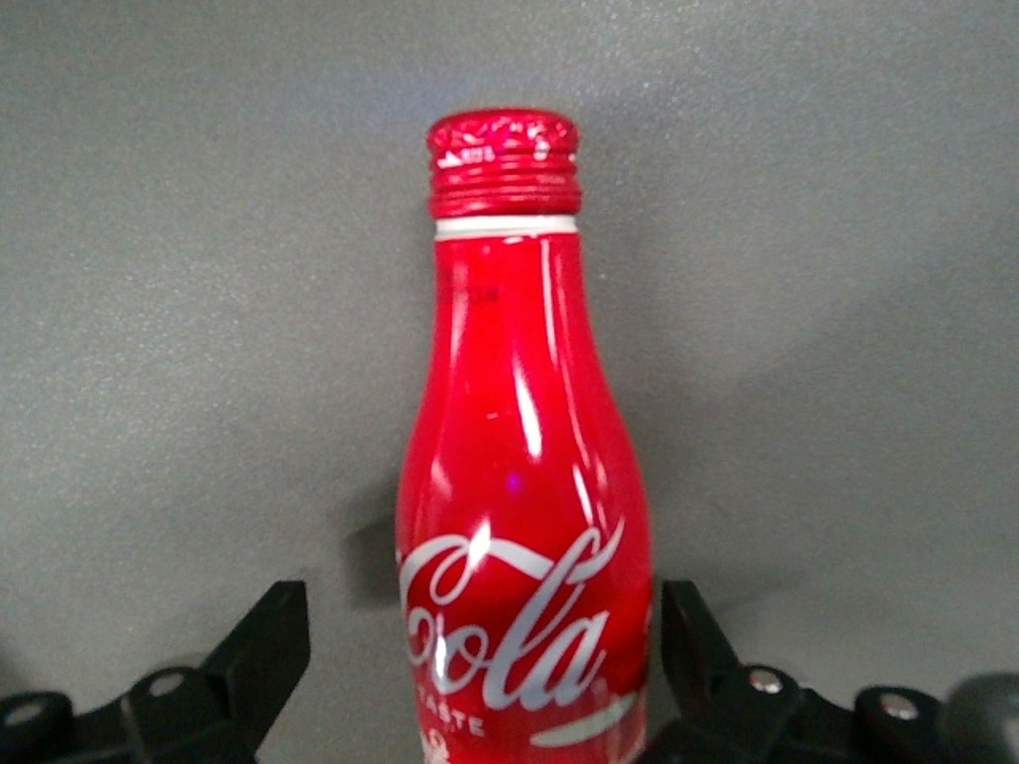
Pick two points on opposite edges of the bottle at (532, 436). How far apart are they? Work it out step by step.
Physical size ≈ 4.0 cm
Edge pixels: (411, 436), (626, 436)
Size in pixels = 626 - 411 = 215 px
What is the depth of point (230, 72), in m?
0.135
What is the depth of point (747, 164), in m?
0.136
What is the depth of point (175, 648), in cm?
16.4
